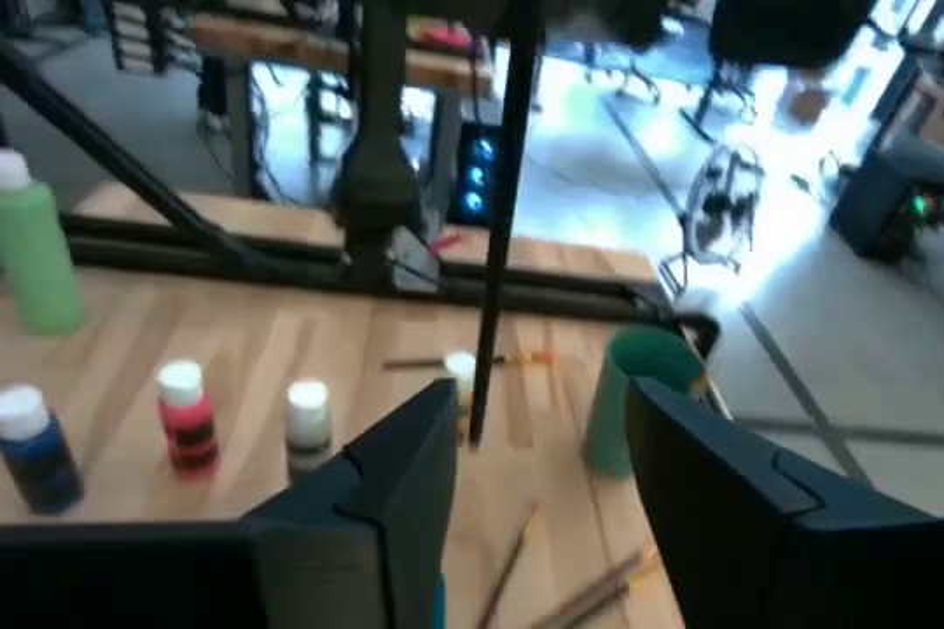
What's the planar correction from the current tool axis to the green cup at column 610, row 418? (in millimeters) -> The in-plane displacement from the gripper axis to the green cup at column 610, row 418 amounts to 81 mm right and 196 mm down.
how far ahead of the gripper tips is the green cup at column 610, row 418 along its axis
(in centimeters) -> That'd be 31.7 cm.
